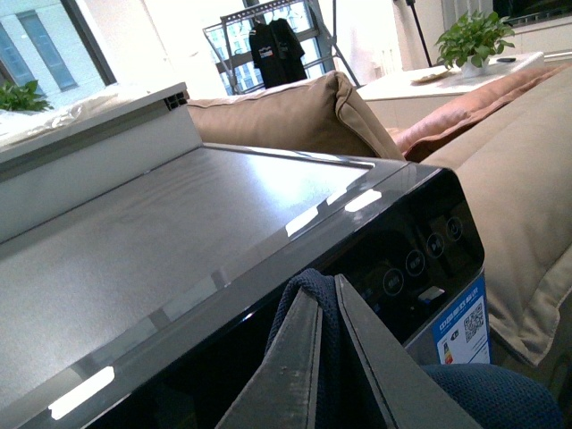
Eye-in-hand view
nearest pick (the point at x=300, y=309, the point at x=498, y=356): the point at x=300, y=309
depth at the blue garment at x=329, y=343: 8.2 cm
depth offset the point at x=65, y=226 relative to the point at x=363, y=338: 45.0 cm
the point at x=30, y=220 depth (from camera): 56.8 cm
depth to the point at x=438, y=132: 101.1 cm
